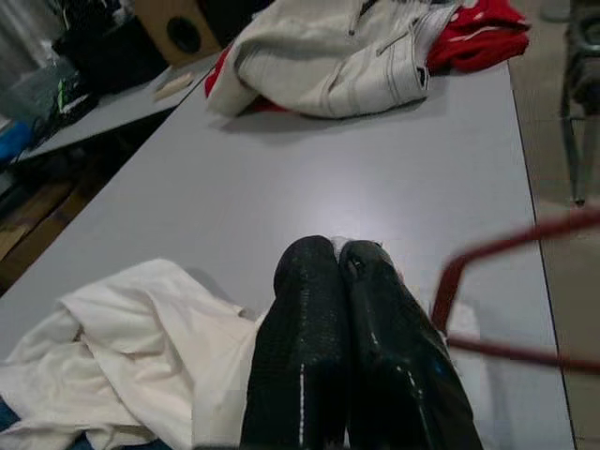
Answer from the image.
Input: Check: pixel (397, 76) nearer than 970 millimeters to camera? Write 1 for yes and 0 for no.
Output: 1
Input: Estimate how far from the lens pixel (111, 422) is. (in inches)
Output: It's 10.0 inches away.
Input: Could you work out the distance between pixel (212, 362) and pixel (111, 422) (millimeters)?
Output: Roughly 83 millimeters in a straight line.
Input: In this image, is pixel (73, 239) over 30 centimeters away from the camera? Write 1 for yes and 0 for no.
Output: 1
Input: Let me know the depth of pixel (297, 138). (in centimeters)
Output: Depth: 53.6 centimeters.
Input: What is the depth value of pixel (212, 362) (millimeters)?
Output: Roughly 245 millimeters from the viewpoint.
